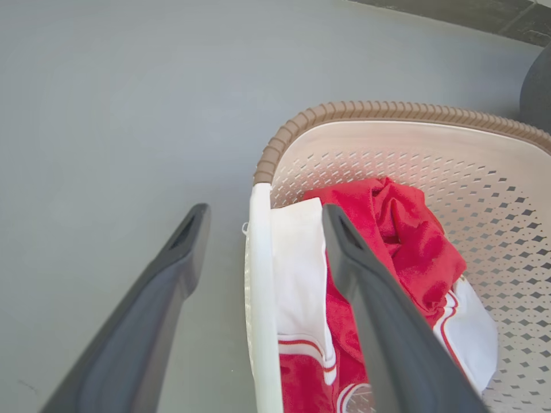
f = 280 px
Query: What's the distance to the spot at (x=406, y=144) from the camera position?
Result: 20.2 cm
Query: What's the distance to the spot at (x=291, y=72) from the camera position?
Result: 31.8 cm
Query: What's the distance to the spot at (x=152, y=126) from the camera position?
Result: 25.9 cm
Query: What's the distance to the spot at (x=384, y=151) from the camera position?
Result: 20.4 cm
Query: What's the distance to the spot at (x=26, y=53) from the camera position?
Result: 23.6 cm
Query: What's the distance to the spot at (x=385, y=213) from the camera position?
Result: 22.0 cm
